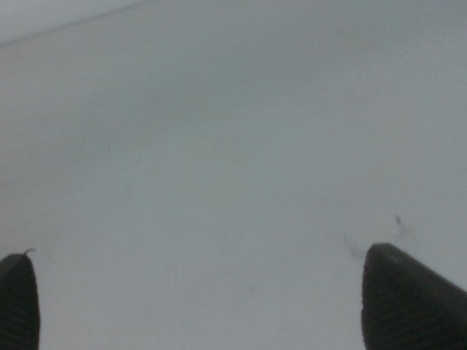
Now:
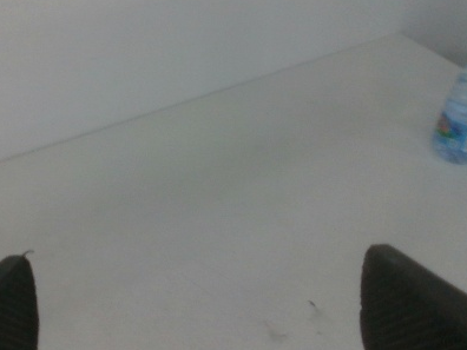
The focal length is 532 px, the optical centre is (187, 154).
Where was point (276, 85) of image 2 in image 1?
out of view
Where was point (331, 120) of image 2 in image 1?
[427, 1]
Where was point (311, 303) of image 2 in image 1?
[396, 218]
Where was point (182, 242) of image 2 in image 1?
[251, 140]
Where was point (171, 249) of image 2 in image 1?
[239, 147]
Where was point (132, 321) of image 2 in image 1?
[198, 225]
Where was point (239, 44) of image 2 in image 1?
out of view
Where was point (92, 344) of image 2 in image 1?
[156, 247]
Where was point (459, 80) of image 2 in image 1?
out of view
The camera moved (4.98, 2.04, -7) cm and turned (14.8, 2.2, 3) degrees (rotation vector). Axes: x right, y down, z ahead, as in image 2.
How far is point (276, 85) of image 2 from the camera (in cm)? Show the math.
In image 1: out of view, so can't triangulate
Depth ≈ 78.6 cm
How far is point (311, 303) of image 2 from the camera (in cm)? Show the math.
In image 1: (396, 218)
Lens distortion: small
Corrected for the turn = (396, 218) rotated by (-14.8, -2.2, -3) degrees = (392, 352)
Shift in x = 392 - 311 = 81 px
Pixels from centre = 392 - 187 = 205 px
Depth = (focal length × move right - pixels from centre × move ahead) / shift = (532 × 4.98 - 205 × (-7)) / 81 = (2649.36 - (-1435)) / 81 = 4084.36 / 81 = 50.4 cm
